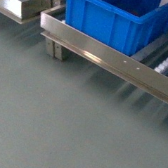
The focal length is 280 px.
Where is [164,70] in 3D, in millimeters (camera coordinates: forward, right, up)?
(1091, 310, 50)

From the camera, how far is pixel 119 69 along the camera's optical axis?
1123mm

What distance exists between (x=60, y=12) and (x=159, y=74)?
56.2cm

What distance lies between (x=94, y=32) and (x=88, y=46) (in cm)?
6.6

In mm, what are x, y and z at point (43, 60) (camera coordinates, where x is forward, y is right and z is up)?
(1633, -228, 131)

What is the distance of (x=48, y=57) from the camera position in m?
1.656

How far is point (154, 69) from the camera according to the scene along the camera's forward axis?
1.070 m

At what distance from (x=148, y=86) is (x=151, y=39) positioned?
0.779ft

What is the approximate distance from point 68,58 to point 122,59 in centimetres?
61.5

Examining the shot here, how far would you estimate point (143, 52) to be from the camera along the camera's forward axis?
3.688 ft

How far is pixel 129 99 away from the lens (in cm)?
142.8

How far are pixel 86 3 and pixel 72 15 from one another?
10.3 cm

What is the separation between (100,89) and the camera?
1477 mm

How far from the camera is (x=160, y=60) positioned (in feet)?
3.837

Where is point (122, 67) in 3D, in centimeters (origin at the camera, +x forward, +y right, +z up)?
(110.6, 14.6, 6.0)

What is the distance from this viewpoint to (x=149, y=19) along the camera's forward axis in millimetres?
1029

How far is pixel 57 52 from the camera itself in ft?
5.188
